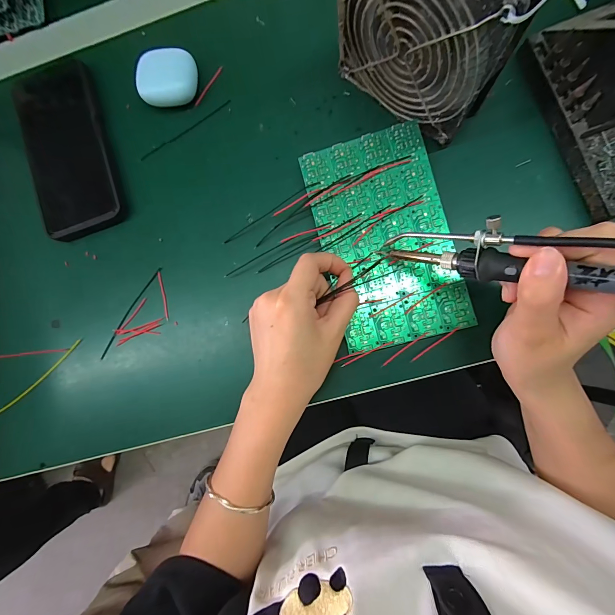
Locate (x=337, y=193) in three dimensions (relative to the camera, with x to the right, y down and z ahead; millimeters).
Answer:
(25, -96, 268)

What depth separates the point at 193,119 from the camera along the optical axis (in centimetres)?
30.1

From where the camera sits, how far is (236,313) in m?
0.285

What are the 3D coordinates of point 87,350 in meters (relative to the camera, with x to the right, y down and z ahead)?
(-0.208, 0.041, 0.301)

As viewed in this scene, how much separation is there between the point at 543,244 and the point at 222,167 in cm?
25.9

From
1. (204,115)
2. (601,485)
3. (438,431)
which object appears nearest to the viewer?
(601,485)

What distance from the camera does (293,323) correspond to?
212mm

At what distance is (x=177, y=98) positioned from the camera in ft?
0.956

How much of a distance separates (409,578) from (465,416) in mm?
265

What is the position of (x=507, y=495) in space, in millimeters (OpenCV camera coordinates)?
(157, 148, 249)

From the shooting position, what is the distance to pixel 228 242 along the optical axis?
29.0 centimetres

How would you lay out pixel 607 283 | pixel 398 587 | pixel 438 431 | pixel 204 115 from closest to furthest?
pixel 607 283
pixel 398 587
pixel 204 115
pixel 438 431

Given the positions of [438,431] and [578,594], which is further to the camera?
[438,431]

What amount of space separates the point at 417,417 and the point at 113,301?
0.366 meters

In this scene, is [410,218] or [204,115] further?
[204,115]

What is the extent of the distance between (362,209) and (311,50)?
163mm

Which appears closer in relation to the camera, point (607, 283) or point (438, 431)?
point (607, 283)

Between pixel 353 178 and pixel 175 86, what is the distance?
7.22 inches

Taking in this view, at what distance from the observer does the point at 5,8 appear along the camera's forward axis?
1.036 feet

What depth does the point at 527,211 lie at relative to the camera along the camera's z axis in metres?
0.261

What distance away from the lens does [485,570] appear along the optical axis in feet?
0.602

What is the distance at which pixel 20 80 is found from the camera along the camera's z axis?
11.95 inches

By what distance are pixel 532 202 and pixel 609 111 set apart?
0.071 meters
